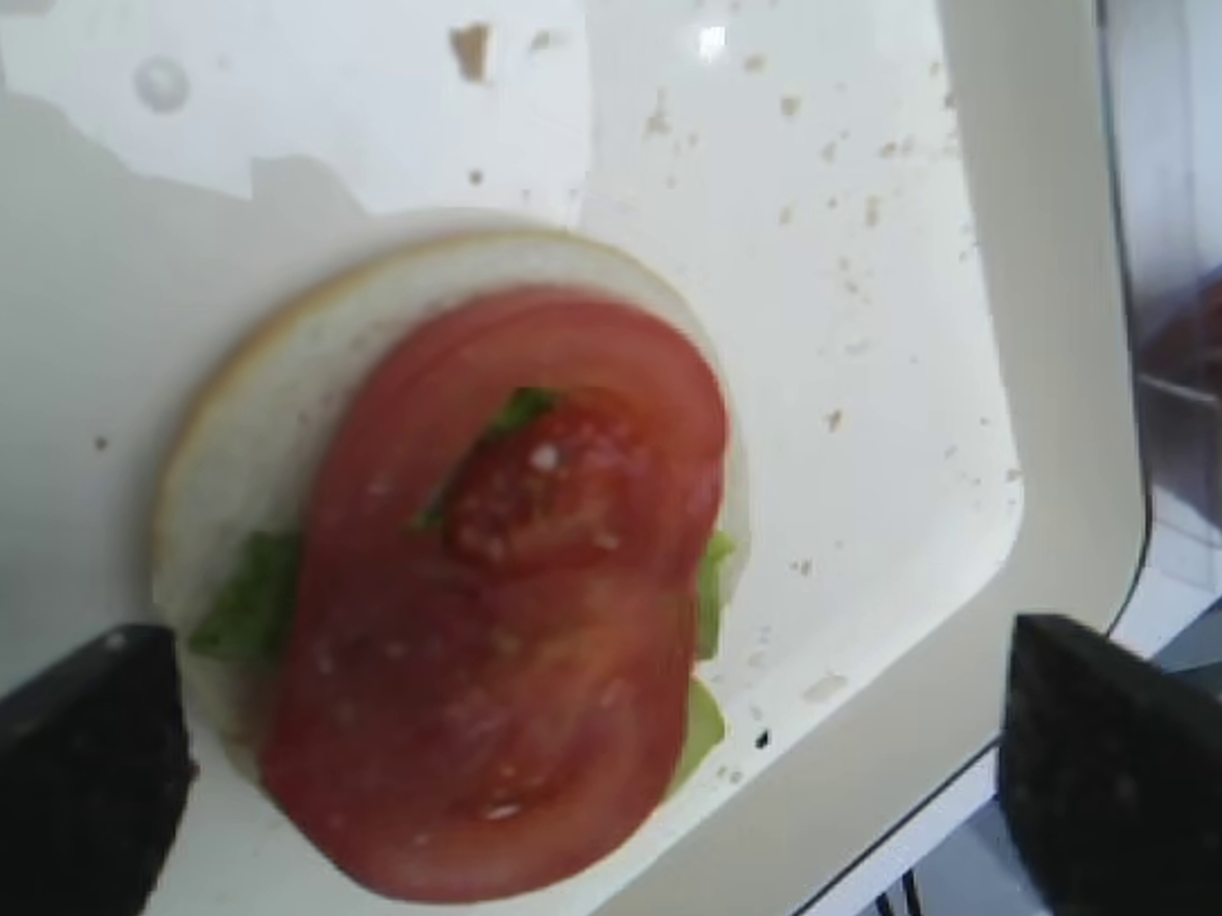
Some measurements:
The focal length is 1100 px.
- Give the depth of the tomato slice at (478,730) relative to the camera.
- 150 mm.
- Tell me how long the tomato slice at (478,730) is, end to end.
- 88 mm.
